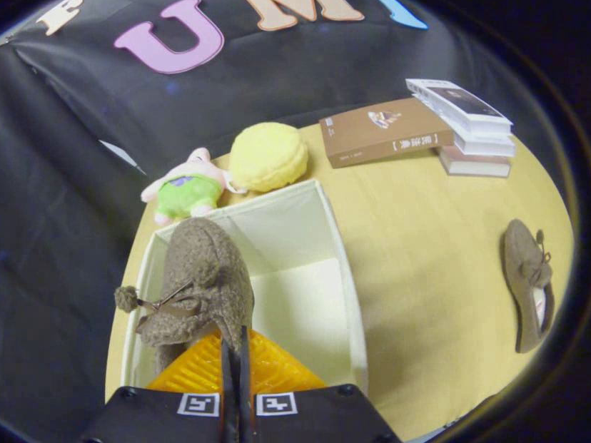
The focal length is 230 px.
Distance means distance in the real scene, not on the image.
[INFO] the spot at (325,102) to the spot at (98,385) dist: 1.124 m
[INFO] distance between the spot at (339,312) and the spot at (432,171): 0.343 m
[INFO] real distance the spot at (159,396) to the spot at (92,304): 0.561 m
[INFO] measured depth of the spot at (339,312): 0.272 m
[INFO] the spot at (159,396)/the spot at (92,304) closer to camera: the spot at (159,396)
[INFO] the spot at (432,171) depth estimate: 0.391 m
